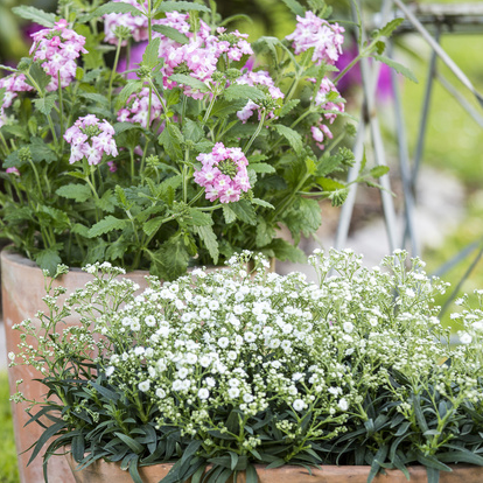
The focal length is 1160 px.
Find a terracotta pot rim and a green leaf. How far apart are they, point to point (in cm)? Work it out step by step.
Terracotta pot rim: at (30, 264), depth ~ 105.8 cm
Green leaf: at (181, 6), depth ~ 100.2 cm
Offset in the image plane ~ 26.4 cm
Depth offset = 105.8 - 100.2 = 5.6 cm
Total distance = sqrt(offset in the image plane**2 + depth offset**2) = sqrt(26.4**2 + 5.6**2) = 27.0 cm
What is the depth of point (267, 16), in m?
2.208
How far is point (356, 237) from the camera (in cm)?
228.7
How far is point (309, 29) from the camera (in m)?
1.055
